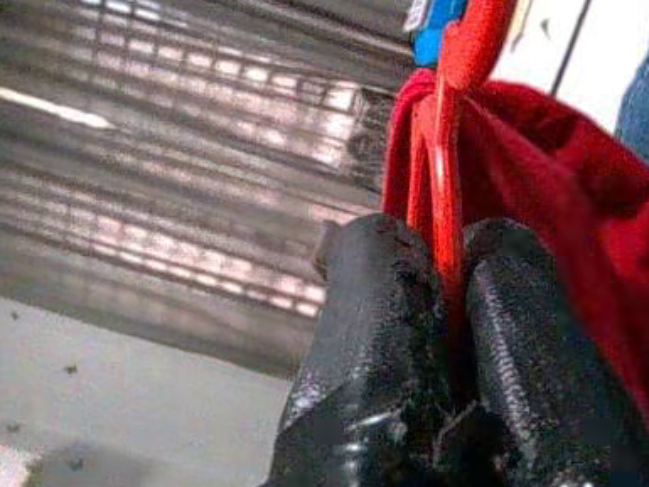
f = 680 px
Query: What's the camera's distance to the spot at pixel column 568, row 29?
Result: It's about 24.1 inches away.
Query: 2.6 inches: is the spot at pixel column 455, row 203 farther than that from the camera? Return a boolean.
Result: True
Query: Which sits closer to the camera, the spot at pixel column 398, row 224 or the spot at pixel column 600, row 391, in this frame?
Result: That's the spot at pixel column 600, row 391.
Query: What is the depth value of the spot at pixel column 457, row 101?
Result: About 3.4 inches from the camera.
Query: Figure out the depth difference between the spot at pixel column 641, row 230 and the closer spot at pixel column 437, row 282
Result: Roughly 5.2 inches farther from the camera.
